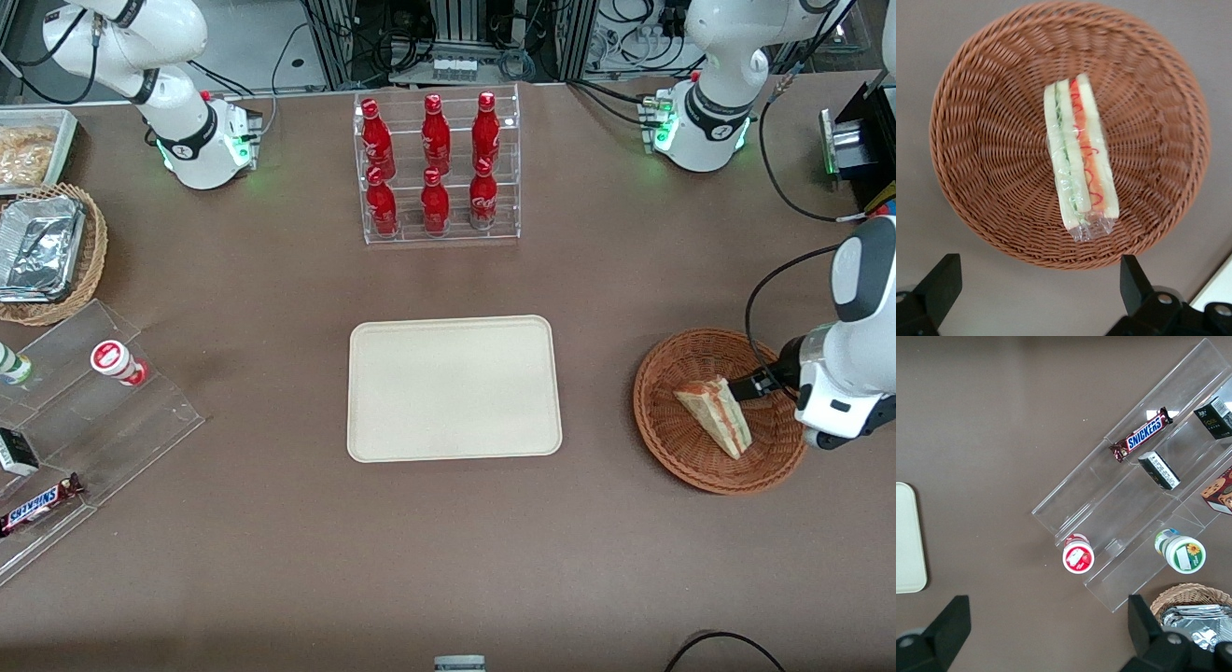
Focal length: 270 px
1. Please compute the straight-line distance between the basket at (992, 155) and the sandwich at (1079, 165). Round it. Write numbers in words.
six inches
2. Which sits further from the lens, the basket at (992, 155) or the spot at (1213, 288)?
the spot at (1213, 288)
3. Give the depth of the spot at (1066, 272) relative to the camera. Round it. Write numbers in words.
sixteen inches
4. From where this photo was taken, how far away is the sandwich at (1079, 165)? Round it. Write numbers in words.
nine inches
